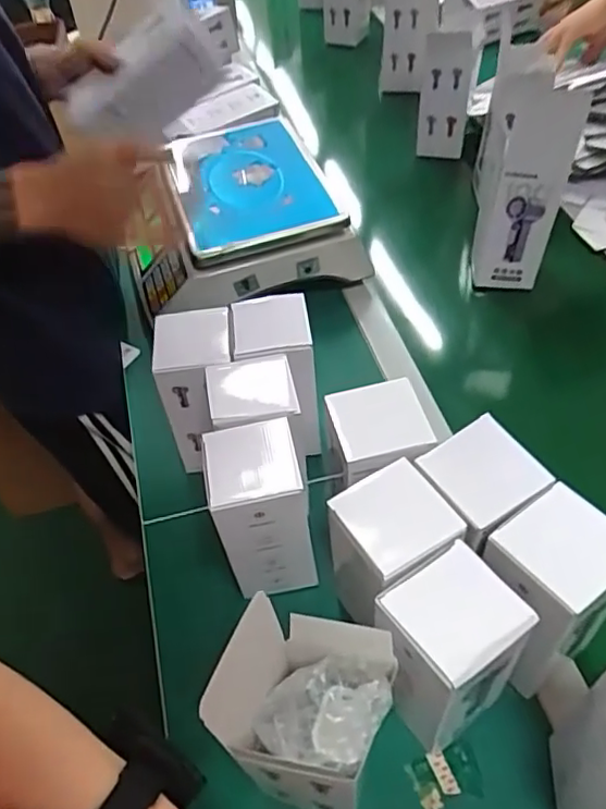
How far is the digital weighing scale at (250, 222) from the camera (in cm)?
87.4
